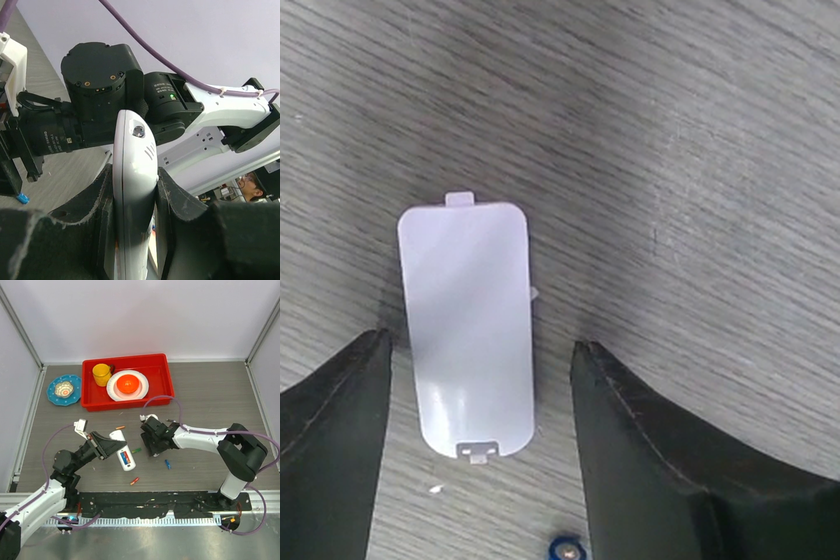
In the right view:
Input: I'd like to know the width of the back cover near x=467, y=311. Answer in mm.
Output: 28 millimetres.
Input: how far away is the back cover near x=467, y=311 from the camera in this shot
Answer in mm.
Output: 147 millimetres.
